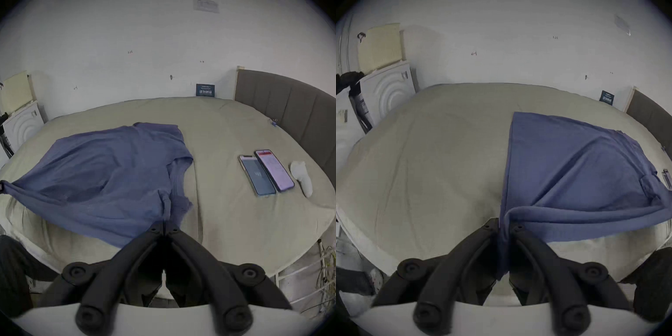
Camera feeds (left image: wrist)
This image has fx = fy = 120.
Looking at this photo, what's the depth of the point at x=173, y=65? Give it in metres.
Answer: 0.822
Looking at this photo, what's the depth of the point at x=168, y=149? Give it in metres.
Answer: 0.343
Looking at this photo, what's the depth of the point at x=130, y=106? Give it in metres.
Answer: 0.800
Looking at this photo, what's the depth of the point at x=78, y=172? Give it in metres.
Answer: 0.267
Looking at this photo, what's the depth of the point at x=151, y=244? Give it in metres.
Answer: 0.073
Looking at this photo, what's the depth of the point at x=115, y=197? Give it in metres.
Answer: 0.226
